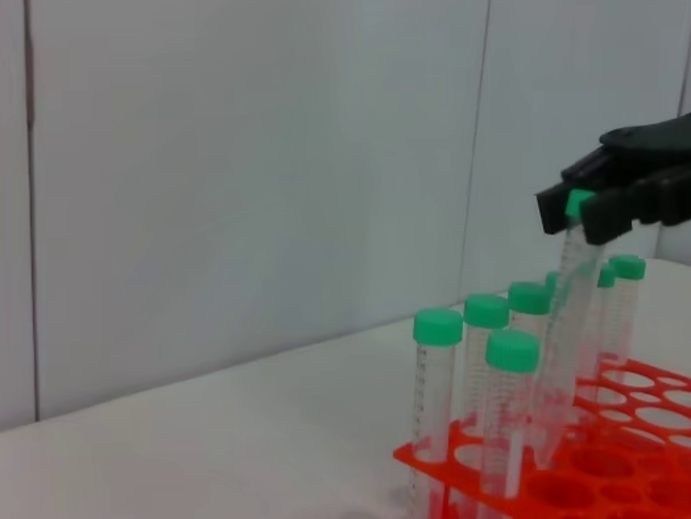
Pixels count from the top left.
Operator: Point (451, 98): less than 39 in from camera? Answer yes or no.
Robot: Yes.
Operator: Tell me how much more distant point (431, 200) is than point (216, 8). Use inches. No need to be exact. Number only.
Robot: 7
Operator: Is point (644, 399) farther from the camera than point (348, 41)? Answer yes or no.
Robot: No.
Operator: Point (240, 416) and point (315, 295): which is further from the camera?
Robot: point (315, 295)
